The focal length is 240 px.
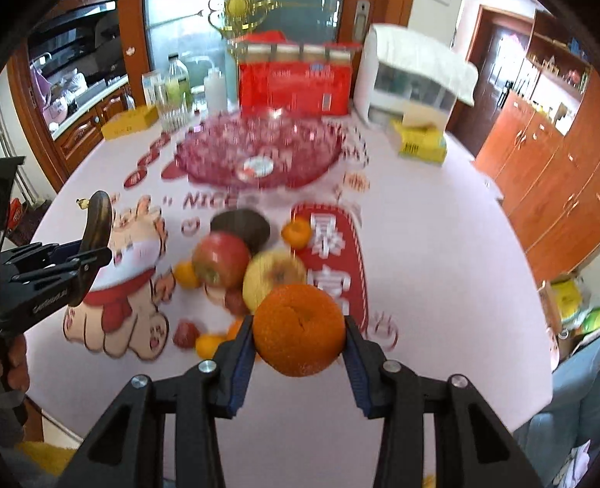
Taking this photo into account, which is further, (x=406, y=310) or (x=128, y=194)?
(x=128, y=194)

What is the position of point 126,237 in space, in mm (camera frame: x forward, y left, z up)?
(298, 273, 15)

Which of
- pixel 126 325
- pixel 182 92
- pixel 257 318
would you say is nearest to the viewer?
pixel 257 318

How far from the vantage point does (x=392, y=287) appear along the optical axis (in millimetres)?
287

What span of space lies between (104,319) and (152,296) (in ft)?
0.283

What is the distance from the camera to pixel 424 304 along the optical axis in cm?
27.6

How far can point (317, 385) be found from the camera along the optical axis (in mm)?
212

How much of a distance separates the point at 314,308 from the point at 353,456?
20.9 cm

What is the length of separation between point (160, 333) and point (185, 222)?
167mm

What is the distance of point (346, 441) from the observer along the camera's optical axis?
17.6 cm

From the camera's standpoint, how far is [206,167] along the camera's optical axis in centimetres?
36.1

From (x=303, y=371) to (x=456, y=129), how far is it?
11.208 feet

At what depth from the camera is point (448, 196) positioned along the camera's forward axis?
1.374 ft

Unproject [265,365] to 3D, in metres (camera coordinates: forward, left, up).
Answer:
(0.221, 0.036, -0.126)

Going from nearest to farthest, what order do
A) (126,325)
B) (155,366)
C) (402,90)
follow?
1. (155,366)
2. (126,325)
3. (402,90)

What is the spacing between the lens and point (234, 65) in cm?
55.8

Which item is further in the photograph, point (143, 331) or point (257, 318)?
point (143, 331)

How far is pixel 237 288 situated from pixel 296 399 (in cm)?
13.3

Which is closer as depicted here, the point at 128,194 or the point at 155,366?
the point at 155,366

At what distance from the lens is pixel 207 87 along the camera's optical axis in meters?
0.496

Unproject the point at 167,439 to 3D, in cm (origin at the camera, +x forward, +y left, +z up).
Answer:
(15.5, 14.3, -20.6)

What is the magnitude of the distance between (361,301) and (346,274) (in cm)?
4.0

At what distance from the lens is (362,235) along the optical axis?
0.332 meters
